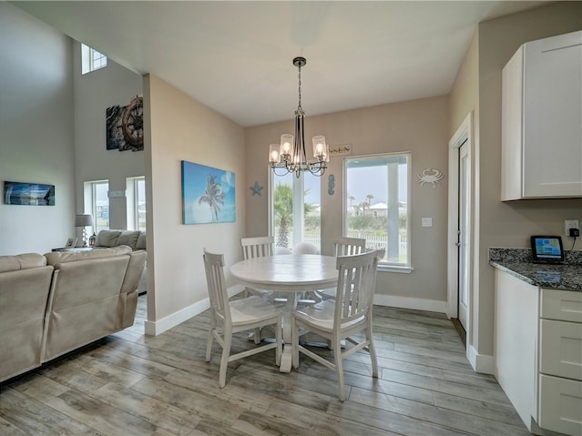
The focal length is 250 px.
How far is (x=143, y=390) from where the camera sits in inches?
70.1

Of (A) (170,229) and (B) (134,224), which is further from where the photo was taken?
(B) (134,224)

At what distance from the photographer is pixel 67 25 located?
192 centimetres

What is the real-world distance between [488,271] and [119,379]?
2.99 meters

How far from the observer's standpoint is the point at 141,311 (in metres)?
3.29

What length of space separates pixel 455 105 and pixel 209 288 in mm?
3149

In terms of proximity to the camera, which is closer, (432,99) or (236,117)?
(432,99)

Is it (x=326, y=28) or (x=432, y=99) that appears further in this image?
(x=432, y=99)

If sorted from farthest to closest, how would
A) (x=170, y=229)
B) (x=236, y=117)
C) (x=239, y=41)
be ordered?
(x=236, y=117)
(x=170, y=229)
(x=239, y=41)

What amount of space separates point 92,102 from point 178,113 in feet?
15.5

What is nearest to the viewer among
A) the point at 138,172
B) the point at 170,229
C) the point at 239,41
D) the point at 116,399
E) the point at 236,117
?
the point at 116,399

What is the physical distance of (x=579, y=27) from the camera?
173 centimetres

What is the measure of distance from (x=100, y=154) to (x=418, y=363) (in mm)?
7134

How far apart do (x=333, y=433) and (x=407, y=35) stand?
2904 millimetres

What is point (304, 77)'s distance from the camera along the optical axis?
2.69 metres

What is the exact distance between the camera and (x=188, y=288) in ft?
10.2

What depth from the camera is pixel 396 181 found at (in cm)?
336

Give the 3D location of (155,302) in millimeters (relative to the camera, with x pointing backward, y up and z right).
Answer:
(-2626, -902, -1444)

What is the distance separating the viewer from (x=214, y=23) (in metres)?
1.89

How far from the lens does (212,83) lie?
2.80 m

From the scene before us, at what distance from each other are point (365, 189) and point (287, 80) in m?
1.76

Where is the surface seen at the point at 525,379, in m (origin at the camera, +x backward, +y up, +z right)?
(-1.47, -0.96, 1.40)

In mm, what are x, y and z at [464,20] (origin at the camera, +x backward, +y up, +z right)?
(-1888, 1507, 1327)
